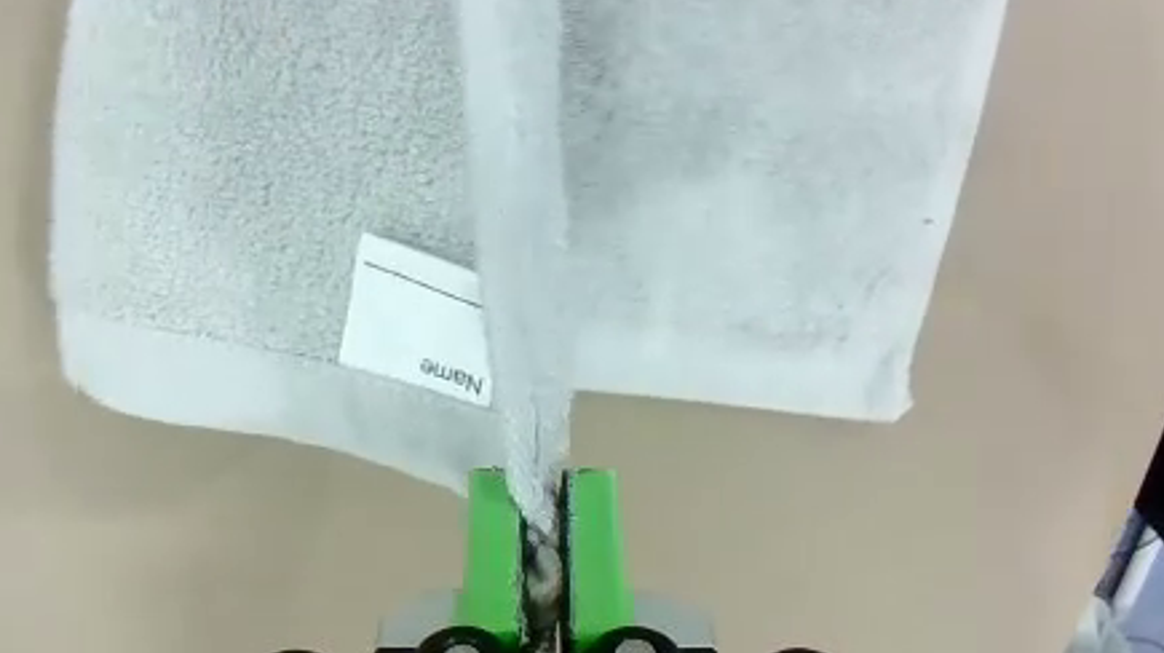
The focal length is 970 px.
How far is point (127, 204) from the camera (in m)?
0.199
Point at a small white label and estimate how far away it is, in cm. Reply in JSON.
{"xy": [413, 325], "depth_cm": 21.4}
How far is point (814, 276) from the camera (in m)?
0.231
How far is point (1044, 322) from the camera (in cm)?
24.9
